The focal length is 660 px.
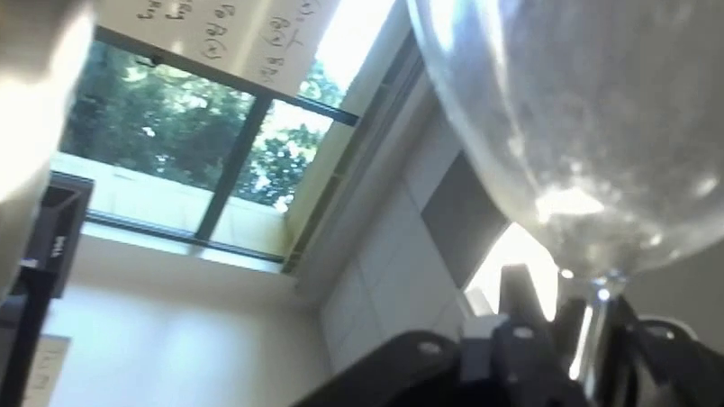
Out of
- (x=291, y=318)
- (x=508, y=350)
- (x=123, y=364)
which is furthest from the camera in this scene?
(x=291, y=318)

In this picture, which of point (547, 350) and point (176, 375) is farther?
point (176, 375)

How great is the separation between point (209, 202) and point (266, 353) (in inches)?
38.94

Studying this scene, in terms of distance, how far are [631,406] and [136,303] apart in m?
3.956

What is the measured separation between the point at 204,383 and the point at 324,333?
896mm

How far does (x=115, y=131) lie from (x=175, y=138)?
0.982 ft

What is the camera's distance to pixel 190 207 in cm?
418.9

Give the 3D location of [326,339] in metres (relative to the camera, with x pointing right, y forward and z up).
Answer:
(-0.218, 4.218, -0.865)

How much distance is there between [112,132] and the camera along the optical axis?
377.7cm

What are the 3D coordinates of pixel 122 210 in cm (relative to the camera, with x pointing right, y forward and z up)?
(-139.1, 409.3, -4.4)

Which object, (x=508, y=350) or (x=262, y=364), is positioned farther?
(x=262, y=364)

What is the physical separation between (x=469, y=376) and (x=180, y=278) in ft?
13.671

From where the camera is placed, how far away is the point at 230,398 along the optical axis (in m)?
3.597

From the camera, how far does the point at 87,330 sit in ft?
11.690

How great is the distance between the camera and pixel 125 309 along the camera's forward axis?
377.2 centimetres

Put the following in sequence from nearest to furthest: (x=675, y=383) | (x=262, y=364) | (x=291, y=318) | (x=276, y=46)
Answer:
(x=675, y=383), (x=276, y=46), (x=262, y=364), (x=291, y=318)

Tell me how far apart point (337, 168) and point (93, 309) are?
151.6cm

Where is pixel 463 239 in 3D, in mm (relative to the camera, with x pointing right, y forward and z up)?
(476, 3063, -171)

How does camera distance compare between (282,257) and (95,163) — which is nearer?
(95,163)

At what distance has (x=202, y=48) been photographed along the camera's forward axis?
100.2 centimetres

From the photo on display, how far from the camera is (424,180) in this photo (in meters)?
3.526

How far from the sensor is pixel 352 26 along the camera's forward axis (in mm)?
3460

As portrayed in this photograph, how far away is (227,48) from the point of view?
39.84 inches
